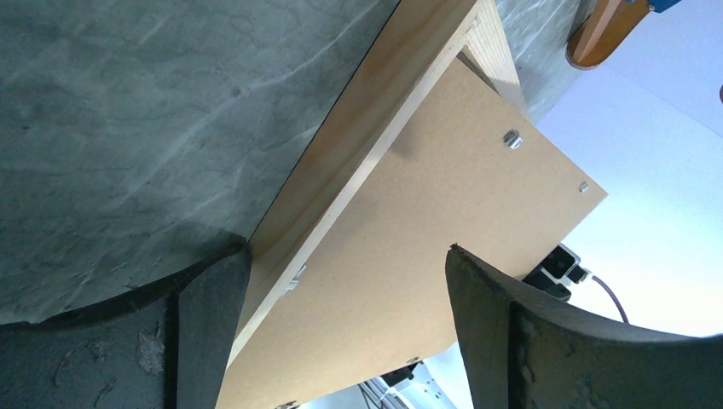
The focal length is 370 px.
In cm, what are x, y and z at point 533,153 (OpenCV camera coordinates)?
(11.9, -3.7, 25.2)

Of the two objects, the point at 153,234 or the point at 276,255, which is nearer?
the point at 153,234

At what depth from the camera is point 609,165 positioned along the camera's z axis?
83.1 centimetres

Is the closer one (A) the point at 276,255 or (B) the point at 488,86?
(A) the point at 276,255

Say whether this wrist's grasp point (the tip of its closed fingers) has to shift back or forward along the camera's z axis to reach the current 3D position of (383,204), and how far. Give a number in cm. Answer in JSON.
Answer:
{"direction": "forward", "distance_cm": 3.7}

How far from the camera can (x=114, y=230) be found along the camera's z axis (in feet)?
0.302

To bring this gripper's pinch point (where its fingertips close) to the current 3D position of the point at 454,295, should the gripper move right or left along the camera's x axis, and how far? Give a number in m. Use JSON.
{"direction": "right", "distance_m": 0.040}

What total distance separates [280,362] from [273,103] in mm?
195

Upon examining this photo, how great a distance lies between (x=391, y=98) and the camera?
0.121 metres

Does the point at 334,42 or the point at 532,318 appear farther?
the point at 334,42

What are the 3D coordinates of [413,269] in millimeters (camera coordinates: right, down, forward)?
(38, 45, 264)

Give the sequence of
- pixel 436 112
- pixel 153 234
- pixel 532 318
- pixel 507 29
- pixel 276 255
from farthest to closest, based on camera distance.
pixel 507 29 > pixel 436 112 > pixel 276 255 > pixel 153 234 > pixel 532 318

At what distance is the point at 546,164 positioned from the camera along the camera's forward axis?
0.279 m

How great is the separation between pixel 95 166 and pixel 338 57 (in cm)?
7.1

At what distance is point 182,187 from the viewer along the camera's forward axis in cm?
10.0

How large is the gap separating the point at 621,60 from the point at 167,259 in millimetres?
946

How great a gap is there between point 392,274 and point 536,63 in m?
0.246

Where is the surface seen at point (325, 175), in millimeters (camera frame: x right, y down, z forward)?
(-13, -11, 132)

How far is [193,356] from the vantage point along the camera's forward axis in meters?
0.098

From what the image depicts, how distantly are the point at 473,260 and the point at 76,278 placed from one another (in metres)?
0.113

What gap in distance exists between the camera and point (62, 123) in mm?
65

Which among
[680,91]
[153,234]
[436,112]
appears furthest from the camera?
[680,91]

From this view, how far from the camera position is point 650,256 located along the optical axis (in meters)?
0.806

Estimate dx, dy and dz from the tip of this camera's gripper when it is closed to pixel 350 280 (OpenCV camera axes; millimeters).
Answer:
(0, 27, 71)

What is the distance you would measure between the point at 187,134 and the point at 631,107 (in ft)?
3.257

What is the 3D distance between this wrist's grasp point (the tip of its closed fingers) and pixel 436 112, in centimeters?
7.3

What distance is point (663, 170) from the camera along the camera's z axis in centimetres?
79.3
